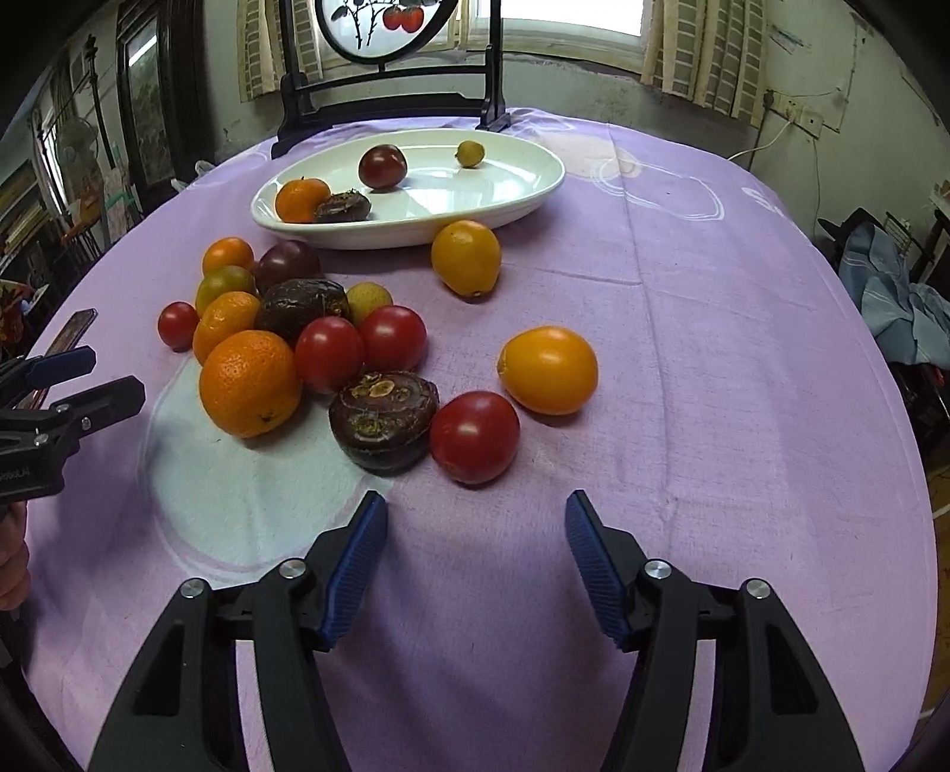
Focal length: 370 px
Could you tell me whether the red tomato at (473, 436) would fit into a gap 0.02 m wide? No.
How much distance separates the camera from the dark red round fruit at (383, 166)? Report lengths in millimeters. Roughly 250 mm.
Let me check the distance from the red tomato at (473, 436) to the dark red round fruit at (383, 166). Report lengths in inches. It comes to 10.2 in.
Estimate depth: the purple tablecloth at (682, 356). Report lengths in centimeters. Approximately 16.8 cm.
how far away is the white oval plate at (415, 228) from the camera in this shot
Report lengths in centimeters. About 17.9 cm from the camera.
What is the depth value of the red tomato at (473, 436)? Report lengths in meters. The depth is 0.114 m.
